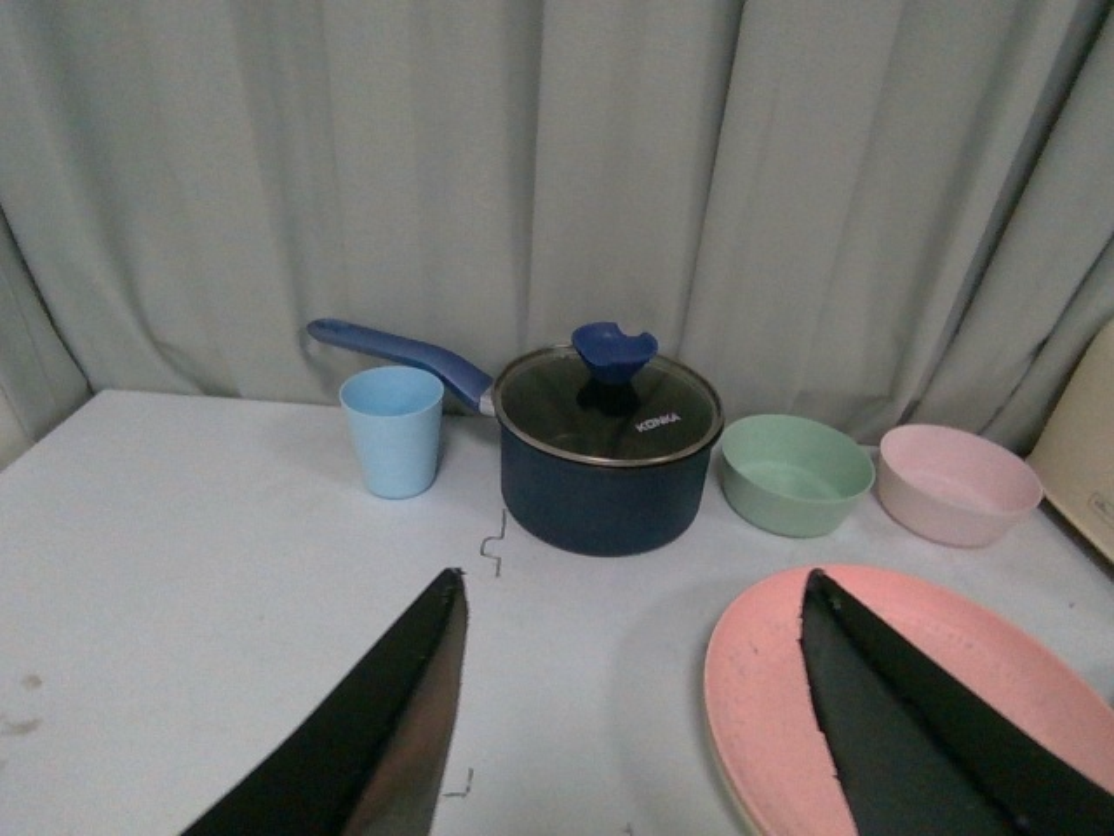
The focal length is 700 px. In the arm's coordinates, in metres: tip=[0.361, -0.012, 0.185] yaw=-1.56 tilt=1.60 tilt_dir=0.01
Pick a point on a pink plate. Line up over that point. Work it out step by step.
Pink plate: pixel (768, 741)
Where the gripper would land: below the image
Offset right in the image ≈ 0.129 m
Offset up in the image ≈ 0.167 m
Image right, in the arm's axes = (cos(yaw), sin(yaw)) = (cos(-1.56), sin(-1.56)) = (0.011, -1.000)
Image up, in the arm's axes = (-sin(yaw), cos(yaw)) = (1.000, 0.011)
Move = offset right · image right + offset up · image up = 0.129 · (0.011, -1.000) + 0.167 · (1.000, 0.011) = (0.168, -0.127) m
Goal = tip + move = (0.361, -0.012) + (0.168, -0.127) = (0.529, -0.139) m
Distance to move = √(0.168² + (-0.127)²) = 0.211 m
Lined up already (within 0.02 m)? 0.211 ≥ 0.02, so no
